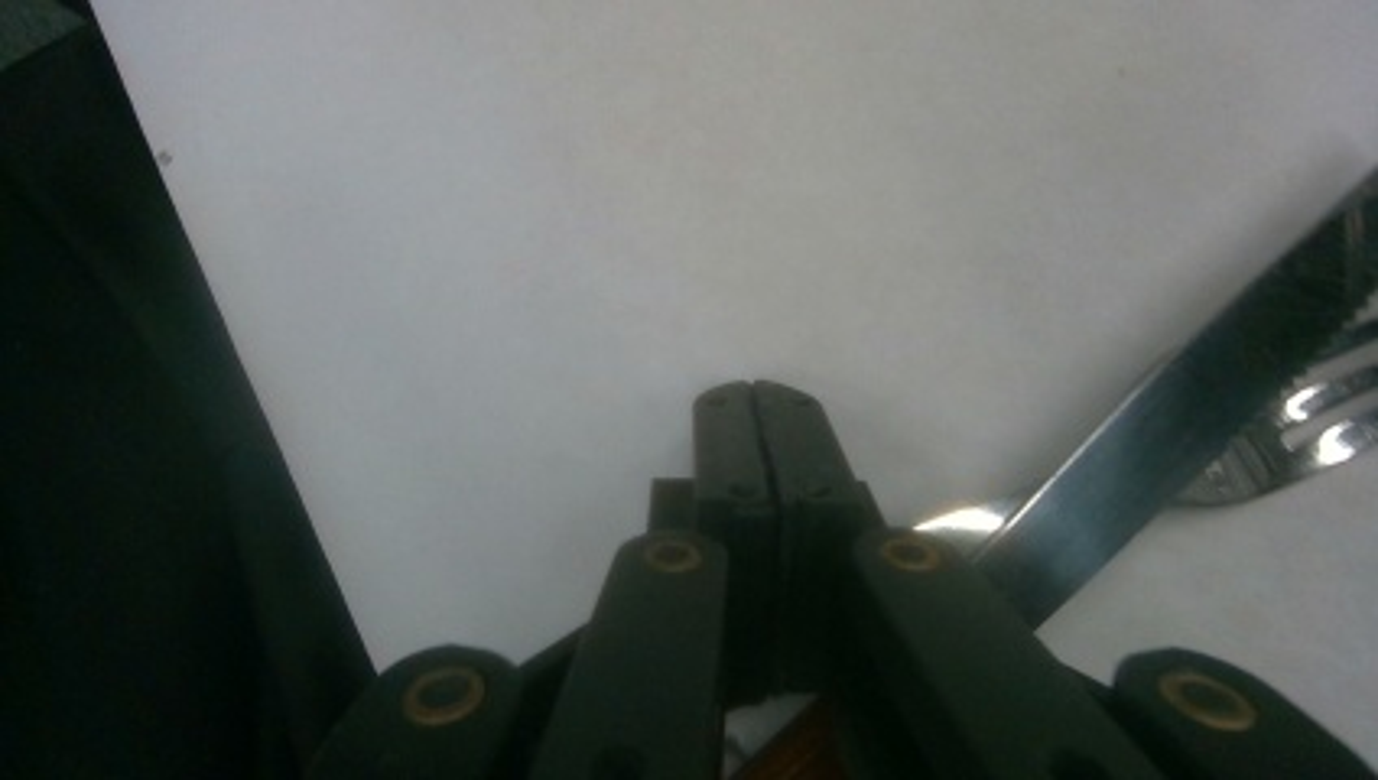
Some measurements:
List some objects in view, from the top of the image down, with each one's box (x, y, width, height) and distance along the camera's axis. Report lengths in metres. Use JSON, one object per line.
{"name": "silver metal knife", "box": [972, 172, 406, 452], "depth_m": 0.100}
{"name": "silver metal fork", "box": [913, 318, 465, 234], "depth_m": 0.102}

